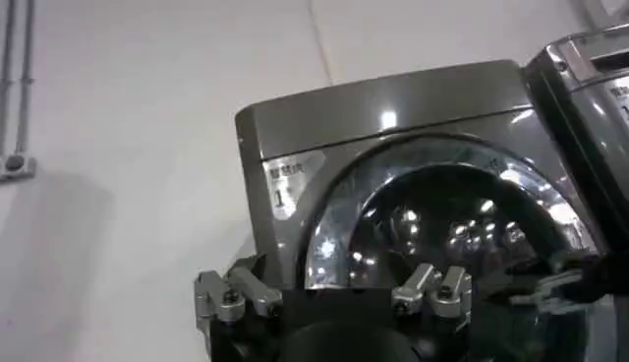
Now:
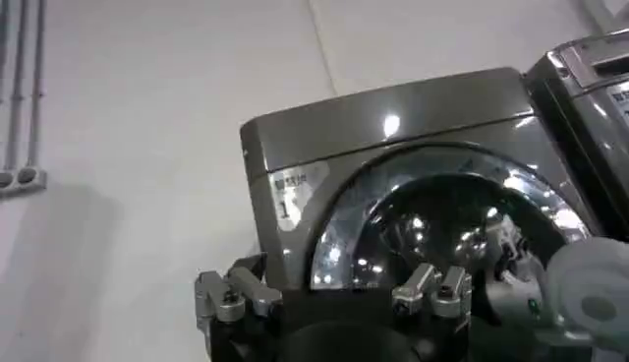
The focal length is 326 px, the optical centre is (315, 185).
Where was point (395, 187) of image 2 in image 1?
[391, 178]
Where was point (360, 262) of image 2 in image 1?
[354, 255]
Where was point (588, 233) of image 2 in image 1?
[583, 228]
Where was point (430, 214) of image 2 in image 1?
[426, 207]
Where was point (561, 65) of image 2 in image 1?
[559, 59]
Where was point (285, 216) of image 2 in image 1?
[280, 205]
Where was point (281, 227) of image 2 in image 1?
[276, 216]
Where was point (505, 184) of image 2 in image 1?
[502, 176]
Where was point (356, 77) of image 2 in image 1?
[353, 70]
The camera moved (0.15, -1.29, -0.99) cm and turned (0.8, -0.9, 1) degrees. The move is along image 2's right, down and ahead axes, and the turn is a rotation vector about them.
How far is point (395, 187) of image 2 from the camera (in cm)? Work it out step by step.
In image 1: (391, 178)
Lens distortion: small
With the camera's turn undone = (391, 178) rotated by (-0.8, 0.9, -1) degrees = (396, 181)
Disparity in y = 181 - 187 = -6 px, too small to triangulate
Depth by eye ≈ 64.2 cm
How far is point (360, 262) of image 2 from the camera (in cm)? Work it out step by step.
In image 1: (354, 255)
Lens distortion: small
With the camera's turn undone = (354, 255) rotated by (-0.8, 0.9, -1) degrees = (361, 259)
Disparity in y = 259 - 262 = -3 px, too small to triangulate
Depth by eye ≈ 63.6 cm
